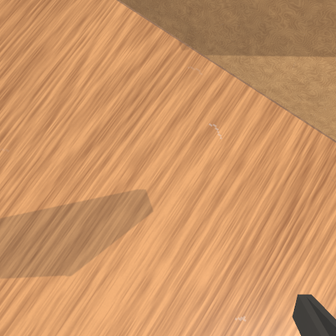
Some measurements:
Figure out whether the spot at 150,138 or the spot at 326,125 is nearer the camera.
spot at 150,138
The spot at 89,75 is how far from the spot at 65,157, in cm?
3.6
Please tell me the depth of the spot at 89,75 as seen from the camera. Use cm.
16.0
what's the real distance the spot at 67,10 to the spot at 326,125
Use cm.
55.6
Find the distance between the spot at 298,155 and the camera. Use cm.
16.8
